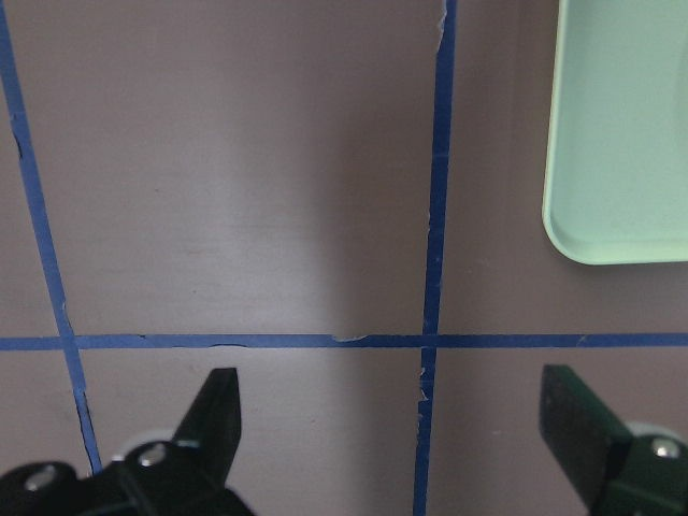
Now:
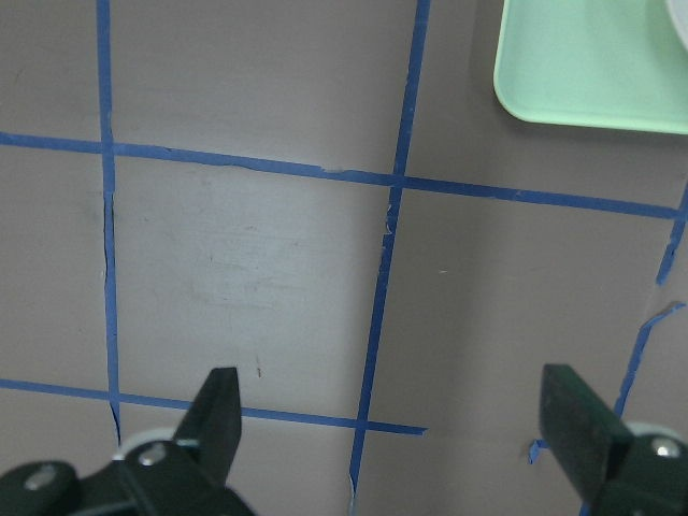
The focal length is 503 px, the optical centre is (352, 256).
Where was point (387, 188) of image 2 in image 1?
[417, 350]
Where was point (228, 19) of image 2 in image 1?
[192, 180]
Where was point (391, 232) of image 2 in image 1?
[428, 398]
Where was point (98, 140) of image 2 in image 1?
[55, 334]
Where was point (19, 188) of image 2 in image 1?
out of view
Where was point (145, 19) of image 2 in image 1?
[88, 192]
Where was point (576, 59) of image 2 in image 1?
[649, 177]
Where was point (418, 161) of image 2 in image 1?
[453, 317]
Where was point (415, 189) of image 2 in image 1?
[452, 348]
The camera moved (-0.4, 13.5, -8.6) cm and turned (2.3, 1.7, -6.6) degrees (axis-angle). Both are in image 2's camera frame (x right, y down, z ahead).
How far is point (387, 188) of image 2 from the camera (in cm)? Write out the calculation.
Match in image 1: (417, 350)
Lens distortion: small
With the camera's turn undone = (417, 350) rotated by (-2.3, -1.7, 6.6) degrees = (390, 377)
Shift in y = 377 − 188 = 189 px
Pixels from centre = 377 − 256 = 121 px
Depth = (focal length × move down − pixels from centre × move ahead) / shift = (503 × 13.5 − 121 × (-8.6)) / 189 = (6790.5 − (-1040.6)) / 189 = 7831.1 / 189 = 41.4 cm
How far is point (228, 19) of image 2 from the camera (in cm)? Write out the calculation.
Match in image 1: (192, 180)
Lens distortion: small
With the camera's turn undone = (192, 180) rotated by (-2.3, -1.7, 6.6) degrees = (185, 181)
Shift in y = 181 − 19 = 162 px
Pixels from centre = 181 − 256 = -75 px
Depth = (focal length × move down − pixels from centre × move ahead) / shift = (503 × 13.5 − (-75) × (-8.6)) / 162 = (6790.5 − 645) / 162 = 6145.5 / 162 = 37.9 cm
